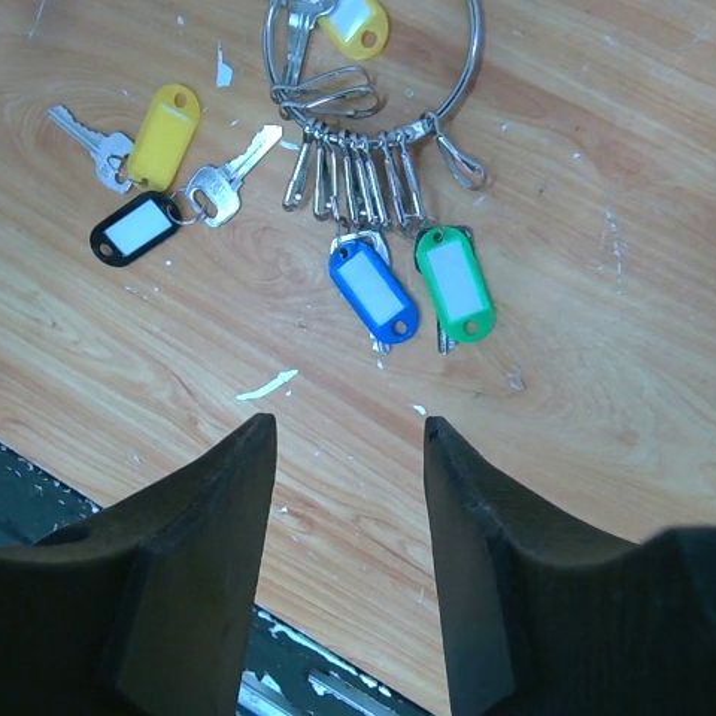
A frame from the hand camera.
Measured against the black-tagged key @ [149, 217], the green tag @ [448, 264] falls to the right in the image.
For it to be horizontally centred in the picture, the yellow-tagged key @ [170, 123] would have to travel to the right.
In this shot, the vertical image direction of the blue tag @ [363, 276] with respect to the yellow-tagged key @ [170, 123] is down.
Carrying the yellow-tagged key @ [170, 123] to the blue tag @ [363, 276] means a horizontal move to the right in the frame.
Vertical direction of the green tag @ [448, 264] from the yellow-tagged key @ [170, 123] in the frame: down
